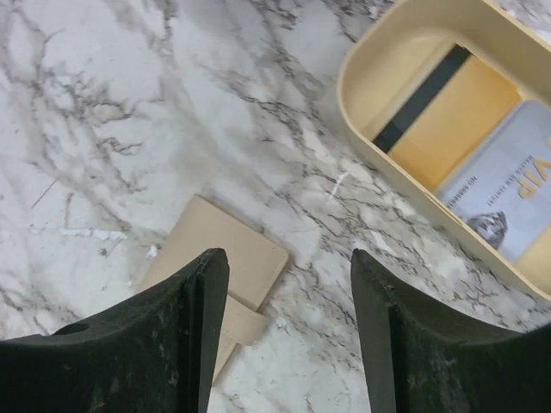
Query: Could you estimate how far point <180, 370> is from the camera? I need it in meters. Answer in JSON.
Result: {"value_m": 0.093}
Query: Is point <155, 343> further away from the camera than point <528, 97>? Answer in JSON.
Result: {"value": false}
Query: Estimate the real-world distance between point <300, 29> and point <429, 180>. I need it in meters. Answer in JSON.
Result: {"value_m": 0.136}
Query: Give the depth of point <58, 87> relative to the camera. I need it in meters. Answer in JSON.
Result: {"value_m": 0.292}
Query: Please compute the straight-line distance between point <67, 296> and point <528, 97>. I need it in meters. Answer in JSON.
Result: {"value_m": 0.336}
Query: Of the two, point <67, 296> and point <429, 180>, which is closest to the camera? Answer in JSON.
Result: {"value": "point <429, 180>"}
